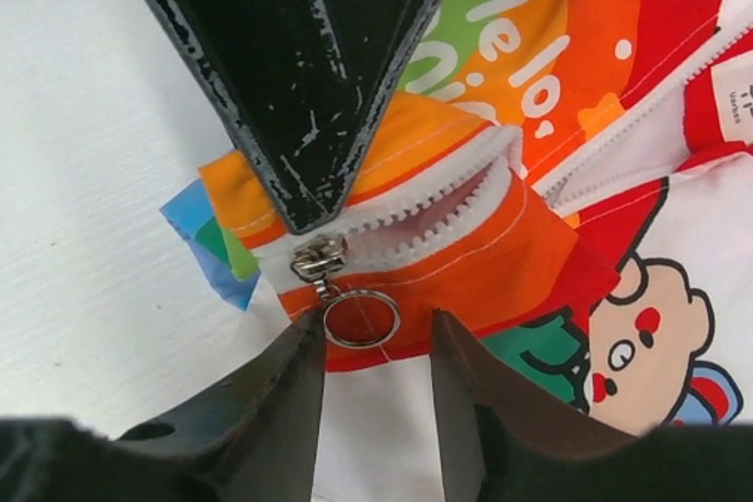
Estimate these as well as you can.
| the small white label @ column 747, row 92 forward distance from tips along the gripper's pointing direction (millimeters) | 148 |
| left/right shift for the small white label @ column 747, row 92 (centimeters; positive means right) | 17.1 |
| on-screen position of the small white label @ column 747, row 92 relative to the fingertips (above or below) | above |
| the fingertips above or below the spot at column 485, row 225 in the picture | below |
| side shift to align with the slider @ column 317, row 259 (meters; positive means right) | -0.014 |
